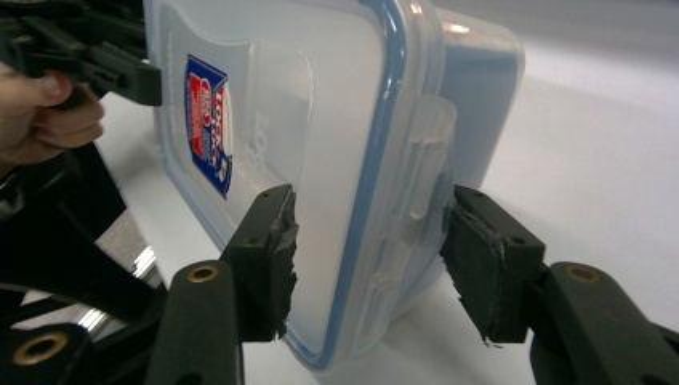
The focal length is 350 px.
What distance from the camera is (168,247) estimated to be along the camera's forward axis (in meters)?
0.256

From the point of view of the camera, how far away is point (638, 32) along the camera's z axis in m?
0.177

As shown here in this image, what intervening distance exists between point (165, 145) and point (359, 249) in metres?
0.191

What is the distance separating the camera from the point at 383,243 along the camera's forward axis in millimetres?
88

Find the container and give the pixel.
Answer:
(337, 145)

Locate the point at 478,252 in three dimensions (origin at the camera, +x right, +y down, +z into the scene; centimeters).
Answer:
(3.2, 1.4, 8.1)

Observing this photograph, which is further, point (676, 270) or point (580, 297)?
point (676, 270)

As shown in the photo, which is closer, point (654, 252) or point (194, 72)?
point (654, 252)

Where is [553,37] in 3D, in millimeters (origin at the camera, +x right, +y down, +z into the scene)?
(123, -88, 198)

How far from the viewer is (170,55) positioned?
0.194 metres

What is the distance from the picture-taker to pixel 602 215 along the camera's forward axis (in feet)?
0.478

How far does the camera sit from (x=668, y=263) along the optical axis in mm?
129

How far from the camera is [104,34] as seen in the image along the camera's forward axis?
235mm

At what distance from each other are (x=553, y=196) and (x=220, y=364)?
0.161 m

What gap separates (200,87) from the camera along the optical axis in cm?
17.9

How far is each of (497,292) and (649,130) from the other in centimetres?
14.0

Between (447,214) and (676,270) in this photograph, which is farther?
(676,270)

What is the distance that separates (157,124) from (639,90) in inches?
10.59
